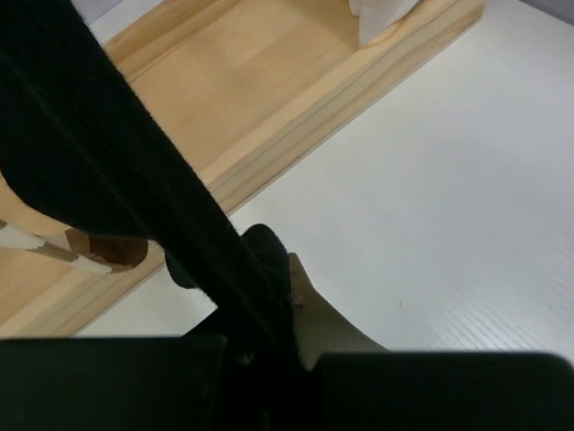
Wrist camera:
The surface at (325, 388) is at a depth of 0.035 metres.
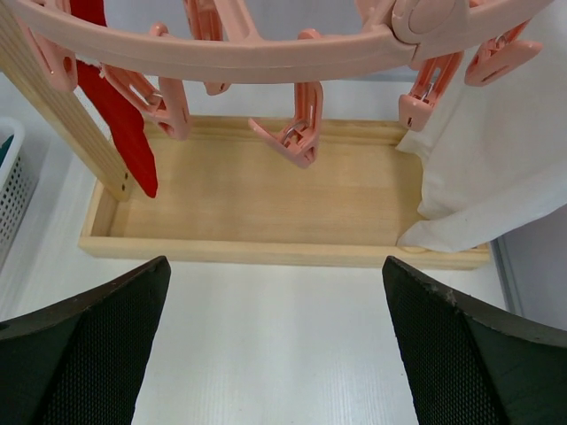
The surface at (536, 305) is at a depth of 0.489 metres.
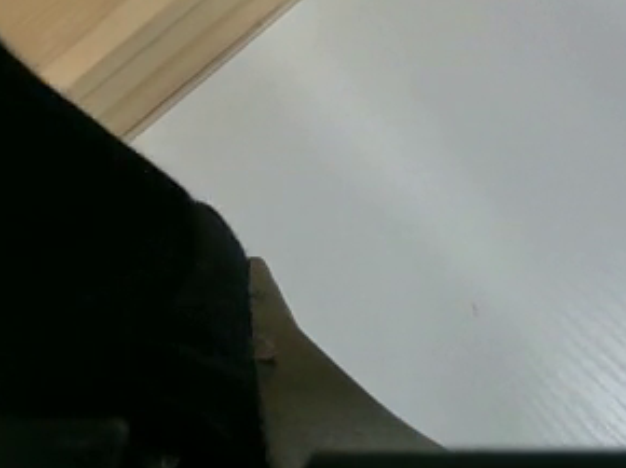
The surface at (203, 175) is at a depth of 0.340 metres.
